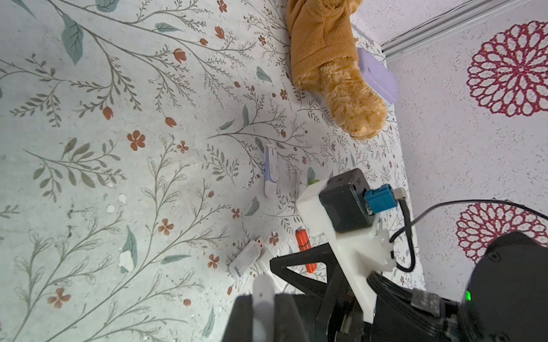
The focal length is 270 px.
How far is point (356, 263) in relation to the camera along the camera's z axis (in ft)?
0.609

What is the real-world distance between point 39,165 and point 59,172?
1.3cm

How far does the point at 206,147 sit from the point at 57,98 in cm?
13.5

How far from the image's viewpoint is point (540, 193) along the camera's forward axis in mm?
636

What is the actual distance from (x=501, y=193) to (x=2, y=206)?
0.903m

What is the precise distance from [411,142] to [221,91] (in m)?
0.694

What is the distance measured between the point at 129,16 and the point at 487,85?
822 mm

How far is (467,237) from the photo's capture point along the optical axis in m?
0.734

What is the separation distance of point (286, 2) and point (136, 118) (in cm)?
34.8

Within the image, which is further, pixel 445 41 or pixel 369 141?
pixel 445 41

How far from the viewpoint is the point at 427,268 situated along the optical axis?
0.797 m

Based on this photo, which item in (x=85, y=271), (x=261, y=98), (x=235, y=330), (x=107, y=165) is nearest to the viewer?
(x=235, y=330)

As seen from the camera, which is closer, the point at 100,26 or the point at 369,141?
the point at 100,26

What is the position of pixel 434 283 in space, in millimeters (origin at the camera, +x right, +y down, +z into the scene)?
(451, 295, 787)

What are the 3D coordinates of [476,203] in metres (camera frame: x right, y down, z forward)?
(0.529, 0.078, 0.719)

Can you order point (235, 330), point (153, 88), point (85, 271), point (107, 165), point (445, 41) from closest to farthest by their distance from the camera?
point (235, 330), point (85, 271), point (107, 165), point (153, 88), point (445, 41)

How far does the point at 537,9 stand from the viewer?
62.1 centimetres

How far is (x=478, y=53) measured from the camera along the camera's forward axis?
701 millimetres

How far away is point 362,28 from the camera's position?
0.709 metres

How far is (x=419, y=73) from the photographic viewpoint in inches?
31.53

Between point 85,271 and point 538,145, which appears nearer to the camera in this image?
point 85,271

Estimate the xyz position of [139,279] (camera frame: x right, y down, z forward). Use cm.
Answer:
(-11.3, 8.5, 23.1)

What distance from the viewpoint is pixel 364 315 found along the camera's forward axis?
0.655ft
